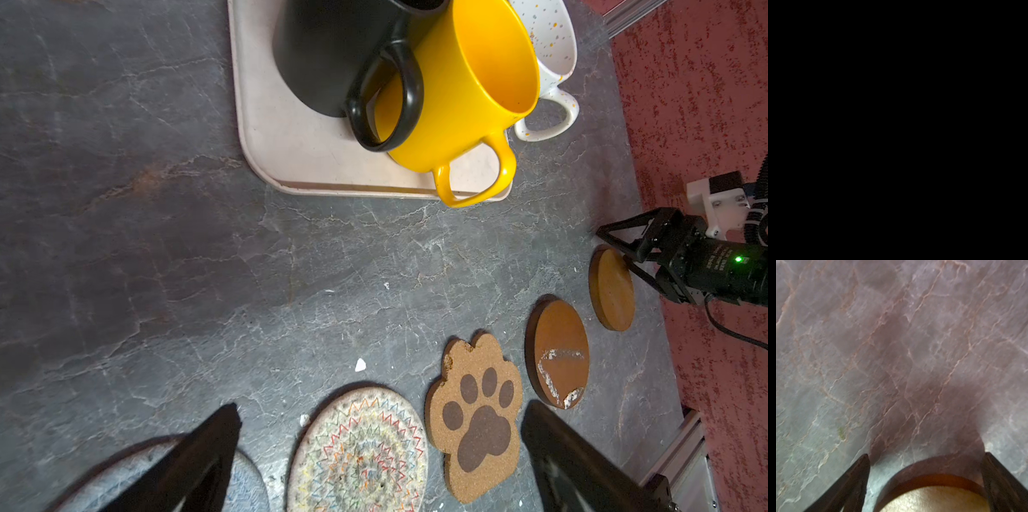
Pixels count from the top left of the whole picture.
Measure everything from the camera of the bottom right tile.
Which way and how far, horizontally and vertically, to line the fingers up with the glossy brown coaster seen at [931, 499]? 6 millimeters right, then 16 millimeters down.
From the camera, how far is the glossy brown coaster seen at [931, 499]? About 91 millimeters.
